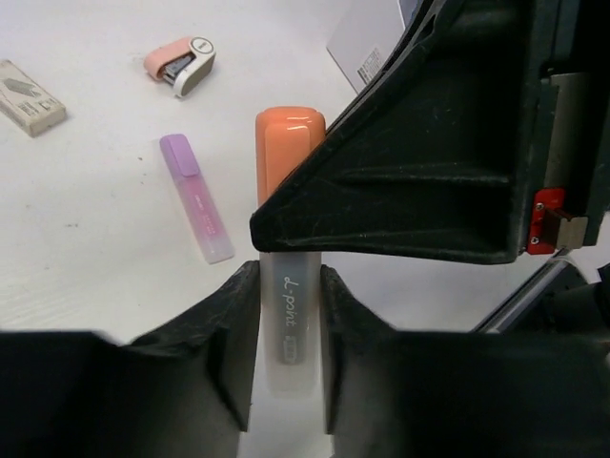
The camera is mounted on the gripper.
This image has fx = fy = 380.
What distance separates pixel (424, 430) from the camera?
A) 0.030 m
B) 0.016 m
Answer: A
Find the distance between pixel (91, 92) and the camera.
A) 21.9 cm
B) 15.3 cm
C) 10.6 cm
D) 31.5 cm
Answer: D
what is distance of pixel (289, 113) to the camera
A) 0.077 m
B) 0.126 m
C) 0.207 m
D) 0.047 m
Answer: B
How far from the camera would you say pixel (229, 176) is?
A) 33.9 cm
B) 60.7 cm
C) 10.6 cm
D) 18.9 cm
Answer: A
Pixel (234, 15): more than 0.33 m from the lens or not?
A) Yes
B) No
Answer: A
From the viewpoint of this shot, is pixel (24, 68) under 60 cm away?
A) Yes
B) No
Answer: A
